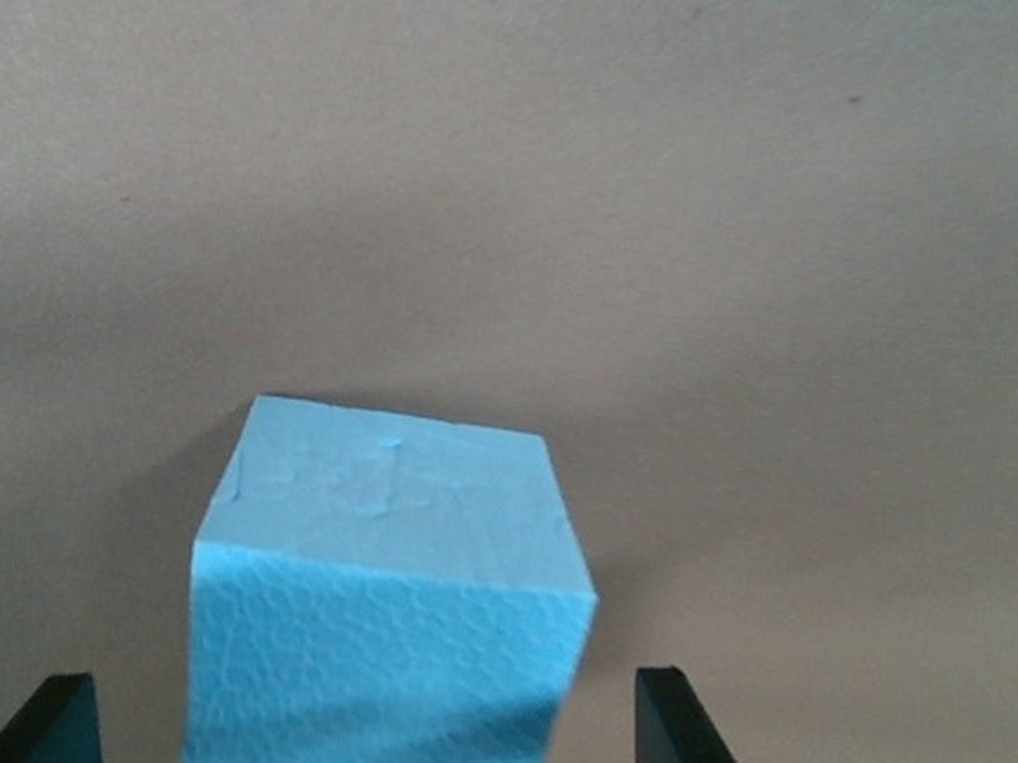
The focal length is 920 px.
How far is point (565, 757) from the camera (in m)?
0.21
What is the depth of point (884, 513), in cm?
19.4
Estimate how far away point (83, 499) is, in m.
0.19
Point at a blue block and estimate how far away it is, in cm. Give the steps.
Location: (393, 598)
Opposite edges: (192, 626), (574, 669)
Apparent size = sqrt((574 - 192)^2 + (669 - 626)^2) = 384 px
Real size ≈ 5.6 cm
Distance = focal length * real size / apparent size = 920 * 5.6 / 384 = 13.4 cm
